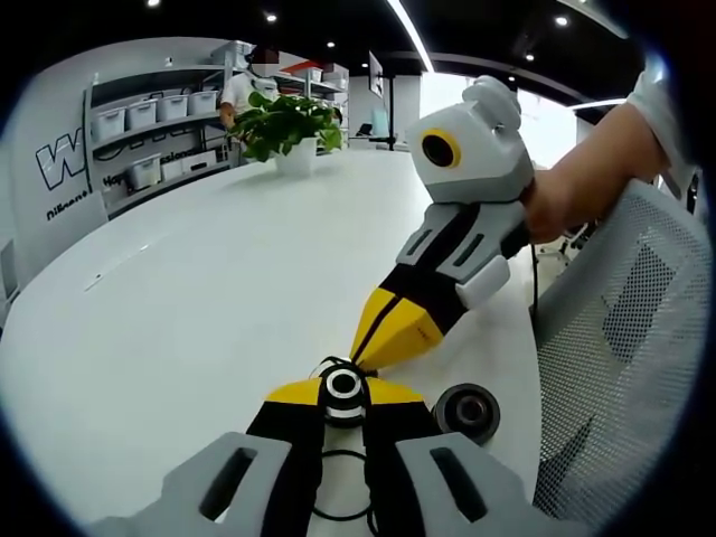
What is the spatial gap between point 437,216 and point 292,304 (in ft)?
0.468

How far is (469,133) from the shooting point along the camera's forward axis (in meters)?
0.100

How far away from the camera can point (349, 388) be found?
119 millimetres

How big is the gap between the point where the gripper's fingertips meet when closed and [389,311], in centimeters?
4.3

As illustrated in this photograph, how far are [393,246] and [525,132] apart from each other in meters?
5.630

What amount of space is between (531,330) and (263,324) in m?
0.244

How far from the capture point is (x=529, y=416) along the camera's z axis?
10.5cm

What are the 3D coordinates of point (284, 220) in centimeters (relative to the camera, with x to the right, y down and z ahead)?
(-11.3, -8.4, 37.8)

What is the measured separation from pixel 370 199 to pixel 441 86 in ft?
17.774

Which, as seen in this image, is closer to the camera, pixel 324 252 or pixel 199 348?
pixel 199 348

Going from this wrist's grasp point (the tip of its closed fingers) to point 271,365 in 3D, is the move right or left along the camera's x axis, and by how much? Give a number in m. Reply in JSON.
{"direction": "left", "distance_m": 0.061}

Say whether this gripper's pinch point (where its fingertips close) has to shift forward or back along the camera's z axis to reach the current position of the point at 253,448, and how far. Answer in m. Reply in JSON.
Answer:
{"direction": "back", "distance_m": 0.065}

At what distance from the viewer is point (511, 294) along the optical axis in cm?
21.6

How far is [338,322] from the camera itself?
0.623 feet

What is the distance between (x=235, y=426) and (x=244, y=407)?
1.5 cm

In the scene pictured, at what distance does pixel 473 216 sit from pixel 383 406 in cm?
12.0

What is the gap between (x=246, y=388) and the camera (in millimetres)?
134

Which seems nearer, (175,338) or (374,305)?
(374,305)

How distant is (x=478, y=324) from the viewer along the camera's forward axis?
7.24 inches

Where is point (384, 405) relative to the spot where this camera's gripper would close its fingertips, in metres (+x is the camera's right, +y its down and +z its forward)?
(0.009, -0.006, -0.034)

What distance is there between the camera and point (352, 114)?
4.691 metres

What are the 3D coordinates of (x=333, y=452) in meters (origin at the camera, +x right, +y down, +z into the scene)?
(-0.010, 0.100, 0.103)

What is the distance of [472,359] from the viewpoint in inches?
6.06

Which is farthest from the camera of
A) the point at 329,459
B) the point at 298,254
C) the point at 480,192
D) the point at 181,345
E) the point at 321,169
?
the point at 321,169

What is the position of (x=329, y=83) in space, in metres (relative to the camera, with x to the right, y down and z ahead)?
(-0.400, -3.235, 3.120)

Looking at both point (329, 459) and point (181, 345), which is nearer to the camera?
point (329, 459)

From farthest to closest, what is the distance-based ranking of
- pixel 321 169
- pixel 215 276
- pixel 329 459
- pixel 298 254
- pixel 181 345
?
pixel 321 169
pixel 298 254
pixel 215 276
pixel 181 345
pixel 329 459
